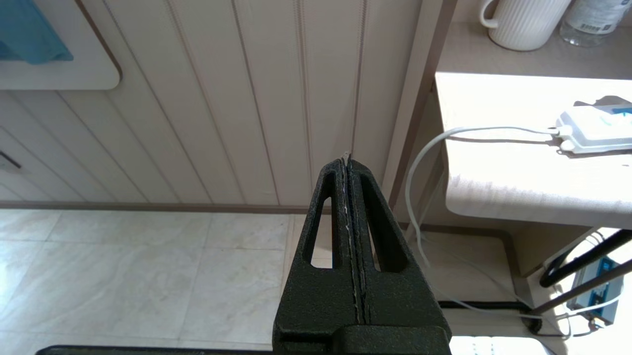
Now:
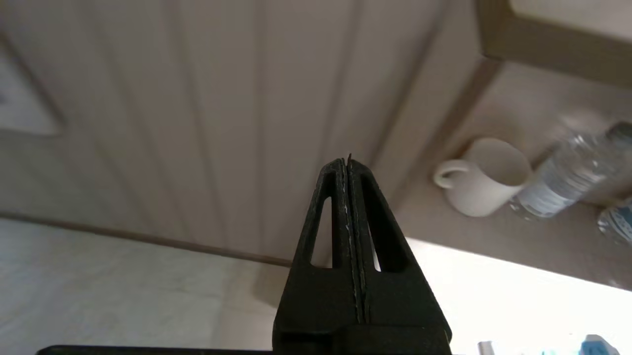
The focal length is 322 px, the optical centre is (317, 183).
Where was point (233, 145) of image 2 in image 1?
[274, 59]
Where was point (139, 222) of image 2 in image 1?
[193, 186]
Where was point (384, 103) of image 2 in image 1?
out of view
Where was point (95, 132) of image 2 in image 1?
[148, 76]
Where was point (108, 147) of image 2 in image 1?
[161, 92]
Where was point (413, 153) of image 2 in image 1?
out of view
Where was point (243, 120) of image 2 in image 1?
[281, 24]
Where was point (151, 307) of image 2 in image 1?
[216, 266]
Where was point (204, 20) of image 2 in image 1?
out of view
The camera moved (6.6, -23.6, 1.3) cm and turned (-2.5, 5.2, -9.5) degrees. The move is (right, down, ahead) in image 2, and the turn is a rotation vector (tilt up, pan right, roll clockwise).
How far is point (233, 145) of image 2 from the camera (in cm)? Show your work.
In image 1: (274, 59)
Lens distortion: small
Without the rotation = (274, 59) rotated by (2.5, -5.2, 9.5) degrees = (266, 33)
Disparity in y = 33 − 145 = -112 px
Pixels from centre = 33 − 183 = -150 px
Depth = (focal length × move down − pixels from centre × move ahead) ÷ disparity = (322 × (-23.6) − (-150) × 1.3) ÷ (-112) = (-7599.2 − (-195)) ÷ (-112) = -7404.2 ÷ (-112) = 66.1 cm
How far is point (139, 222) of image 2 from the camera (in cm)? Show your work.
In image 1: (193, 186)
Lens distortion: small
Without the rotation = (193, 186) rotated by (2.5, -5.2, 9.5) degrees = (160, 148)
Disparity in y = 148 − 222 = -74 px
Pixels from centre = 148 − 183 = -35 px
Depth = (focal length × move down − pixels from centre × move ahead) ÷ disparity = (322 × (-23.6) − (-35) × 1.3) ÷ (-74) = (-7599.2 − (-45.5)) ÷ (-74) = -7553.7 ÷ (-74) = 102.1 cm
